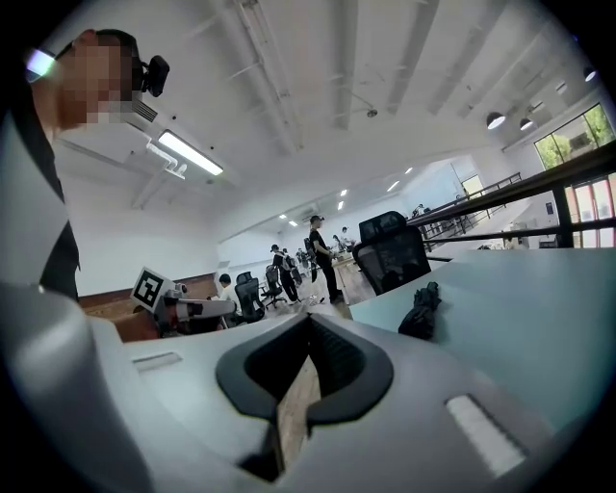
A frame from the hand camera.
<question>What's the spatial distance between point x=300, y=228 and point x=192, y=251 (cm)? Roughly is fine. Don't use digits.</question>
<answer>Three hundred fifty-five centimetres</answer>
<question>What's the spatial distance between point x=257, y=131 and point x=300, y=126 (cm)? Roughly is fine. Don't use digits.</question>
<answer>Eighty-three centimetres</answer>
<question>What's the spatial distance between point x=211, y=231 and point x=352, y=148 (cm)? Roughly is fine. Don't use digits.</question>
<answer>Four hundred four centimetres</answer>
<question>How far from the camera would you say point x=352, y=148 is (cm)? Roughly is fine. Don't use digits.</question>
<answer>Two hundred ninety-nine centimetres</answer>
<question>Point x=346, y=135 or point x=300, y=126: which one is farther away from the camera?</question>
<answer>Point x=346, y=135</answer>
<question>What depth does the camera see point x=211, y=231 at (cm)? Roughly is fine. Don't use digits.</question>
<answer>Three hundred twenty-nine centimetres</answer>
<question>Going by depth from the camera, is point x=300, y=228 the nearer one relative to point x=192, y=251?</question>
<answer>Nope</answer>
<question>How far is point x=257, y=131 from me, looking through this camera (cm)? Roughly is fine. Don't use digits.</question>
<answer>Two hundred sixteen centimetres</answer>
